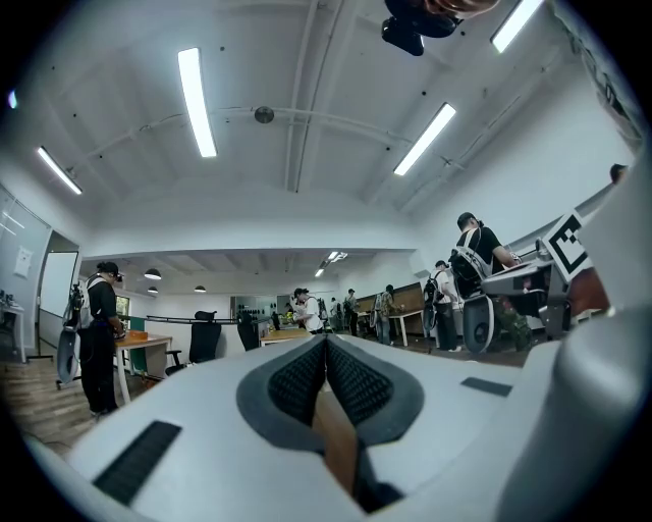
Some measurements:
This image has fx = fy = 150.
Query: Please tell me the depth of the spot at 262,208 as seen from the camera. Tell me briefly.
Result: Around 2.6 meters.
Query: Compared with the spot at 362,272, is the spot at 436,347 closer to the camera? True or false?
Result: true
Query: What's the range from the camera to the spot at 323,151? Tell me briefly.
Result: Close to 2.2 meters.
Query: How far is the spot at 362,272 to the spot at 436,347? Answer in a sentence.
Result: I'd say 3.5 meters.
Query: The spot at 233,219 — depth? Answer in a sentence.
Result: The camera is 2.4 meters from the spot at 233,219.
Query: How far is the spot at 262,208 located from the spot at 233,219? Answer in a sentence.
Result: That's roughly 0.5 meters.
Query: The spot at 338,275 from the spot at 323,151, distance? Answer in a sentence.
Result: It's about 4.3 meters.
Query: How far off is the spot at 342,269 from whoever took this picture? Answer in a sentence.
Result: The spot at 342,269 sits about 5.7 meters away.
